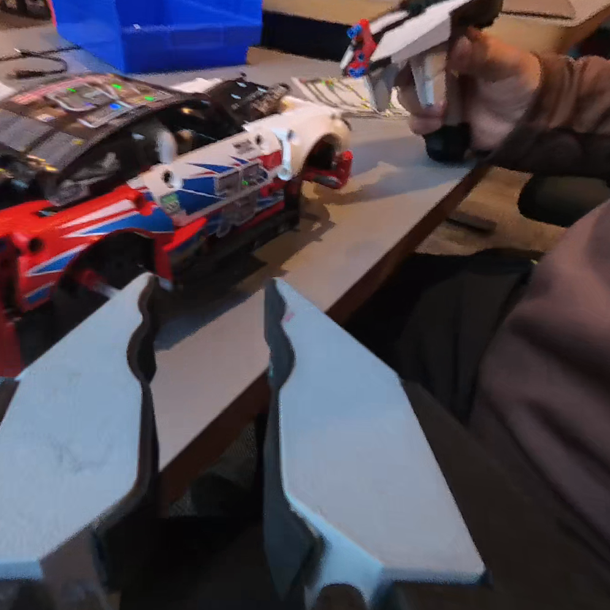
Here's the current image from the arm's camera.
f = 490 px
**Tell which is farther away: the spot at pixel (x=329, y=487) or the spot at pixel (x=551, y=182).**
The spot at pixel (x=551, y=182).

**farther from camera: the spot at pixel (x=447, y=471) than the spot at pixel (x=562, y=497)? Reply YES or NO.**
NO.

**Give me the depth of the spot at pixel (x=44, y=339). Report lengths in centimeters.**
18.5 centimeters.

**Of the spot at pixel (x=539, y=401) and the spot at pixel (x=202, y=42), which is a longer way from the camera?**
The spot at pixel (x=202, y=42).

**Estimate the true distance between the spot at pixel (x=562, y=497) and the spot at pixel (x=539, y=401). Report lengths in centimeters.**
5.0 centimeters.

